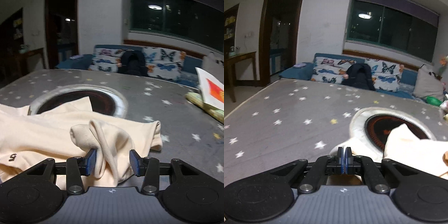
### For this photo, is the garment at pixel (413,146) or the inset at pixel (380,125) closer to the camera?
the garment

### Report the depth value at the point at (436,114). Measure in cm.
50.7 centimetres

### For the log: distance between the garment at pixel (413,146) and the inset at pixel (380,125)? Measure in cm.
12.9 centimetres

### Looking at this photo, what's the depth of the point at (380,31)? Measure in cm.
214.7 centimetres

